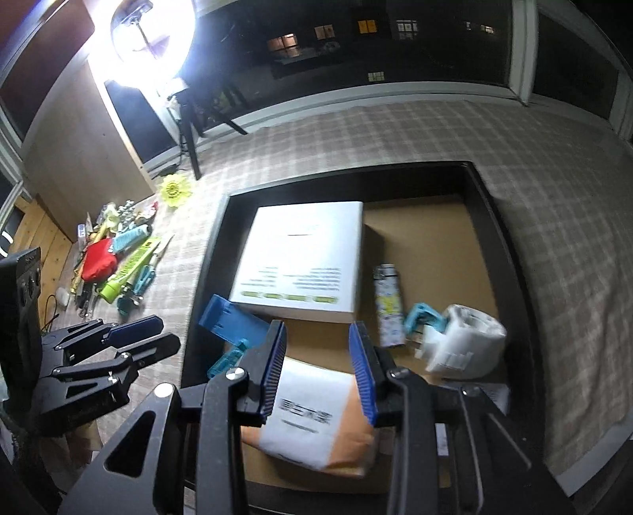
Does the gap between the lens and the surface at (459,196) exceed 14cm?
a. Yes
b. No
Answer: a
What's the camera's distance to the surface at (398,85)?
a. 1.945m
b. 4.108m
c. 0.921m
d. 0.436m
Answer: d
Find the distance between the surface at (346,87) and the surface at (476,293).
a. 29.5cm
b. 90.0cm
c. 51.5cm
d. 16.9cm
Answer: c
